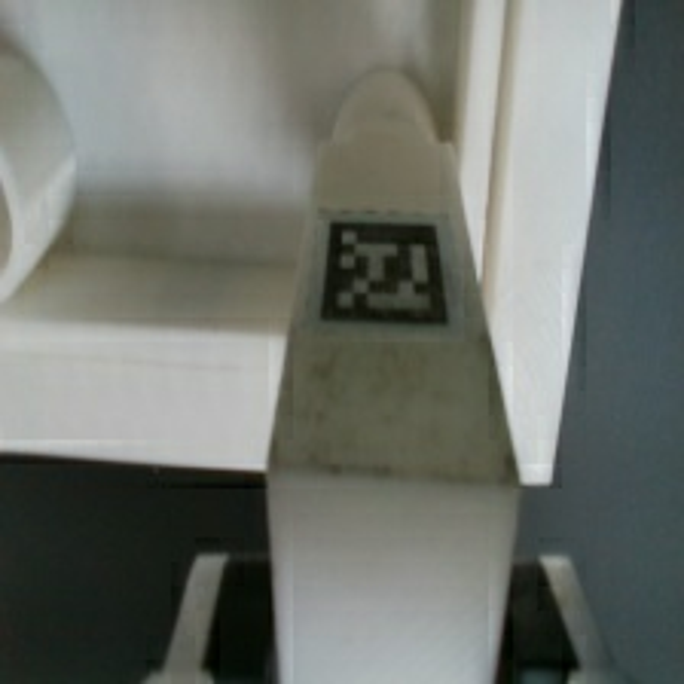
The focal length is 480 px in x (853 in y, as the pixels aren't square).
From where the picture was taken, the point at (x=273, y=322) is about 13.6 cm away.
From the point at (x=575, y=468) to the point at (x=642, y=627) it is 5.3 cm.
The point at (x=624, y=517) sits 17.2 cm from the camera.
The point at (x=108, y=398) lies at roughly 14.2 cm from the camera.
From where the picture was taken, the point at (x=642, y=627) is about 18.5 cm away.
Given the point at (x=441, y=105) and the point at (x=575, y=468), the farther one from the lens is the point at (x=575, y=468).
